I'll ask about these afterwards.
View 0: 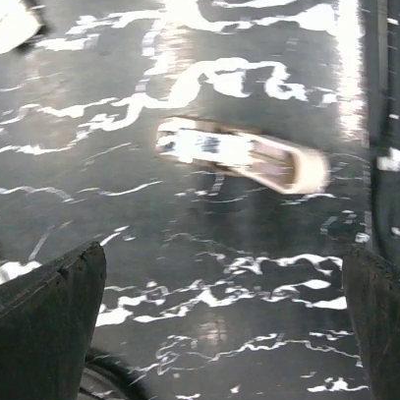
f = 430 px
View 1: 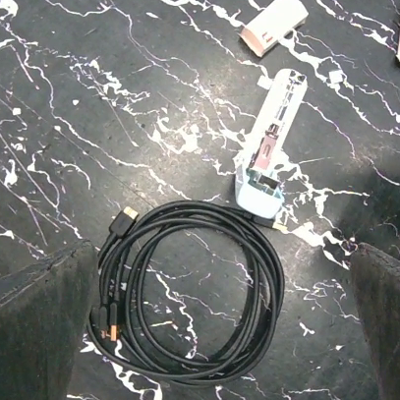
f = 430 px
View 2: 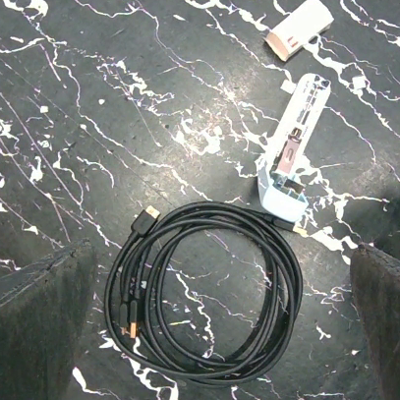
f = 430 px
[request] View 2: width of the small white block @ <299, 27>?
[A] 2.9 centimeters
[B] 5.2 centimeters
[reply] [A]
